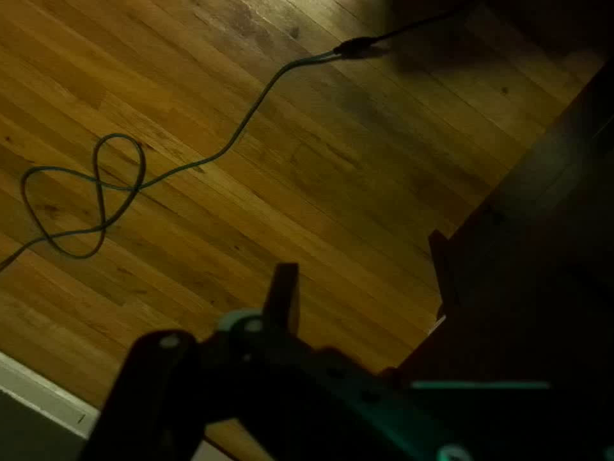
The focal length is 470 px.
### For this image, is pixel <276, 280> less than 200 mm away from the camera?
yes

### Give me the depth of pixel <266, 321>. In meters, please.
0.12 m

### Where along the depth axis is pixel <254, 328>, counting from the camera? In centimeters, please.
11 cm

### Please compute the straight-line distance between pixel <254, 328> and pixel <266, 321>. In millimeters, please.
5 mm

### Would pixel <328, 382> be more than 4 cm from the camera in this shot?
yes

